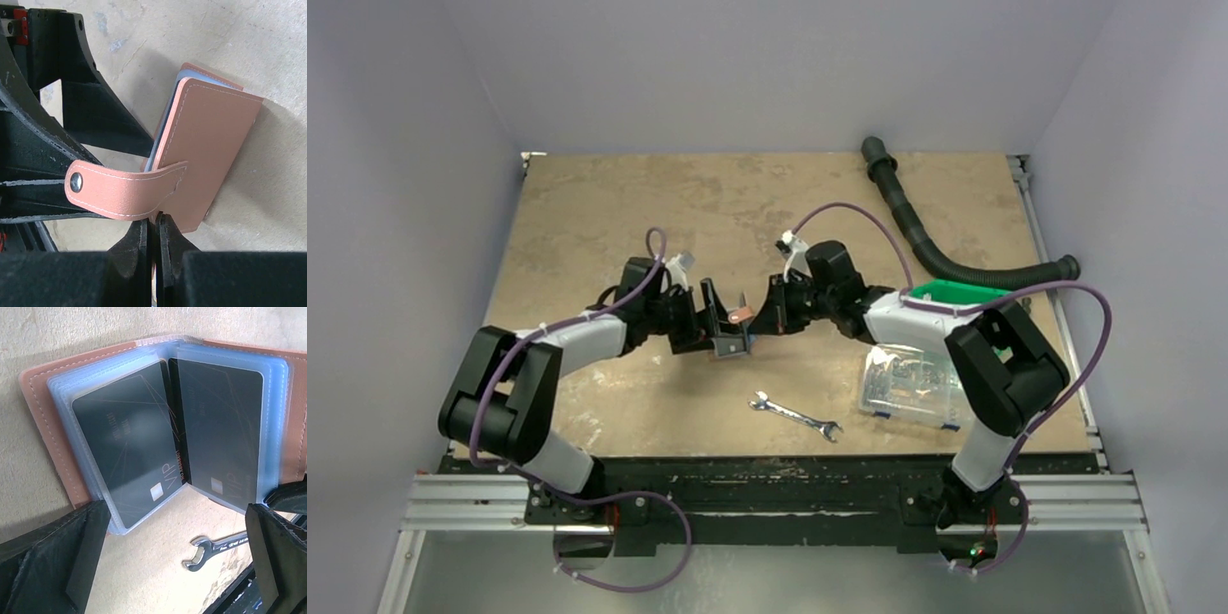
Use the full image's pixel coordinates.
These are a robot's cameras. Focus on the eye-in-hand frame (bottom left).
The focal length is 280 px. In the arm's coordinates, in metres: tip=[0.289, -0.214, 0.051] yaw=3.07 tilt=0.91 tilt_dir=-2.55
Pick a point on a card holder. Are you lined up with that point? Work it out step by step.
Card holder: at (40, 416)
Where the gripper would land if it went straight down: (148, 493)
Error right in the picture: about -0.051 m
Error up in the picture: about 0.051 m
Picture right, in the arm's axes = (cos(yaw), sin(yaw)) = (cos(3.07), sin(3.07)) = (-0.997, 0.072)
Picture up, in the arm's axes = (-sin(yaw), cos(yaw)) = (-0.072, -0.997)
Move = error right * picture right + error up * picture up = -0.051 * (-0.997, 0.072) + 0.051 * (-0.072, -0.997) = (0.047, -0.055) m
Target = tip + move = (0.289, -0.214) + (0.047, -0.055) = (0.336, -0.269) m
Distance to move = sqrt(0.047^2 + (-0.055)^2) = 0.072 m
Lined up (within 0.02 m)? 0.072 >= 0.02, so no
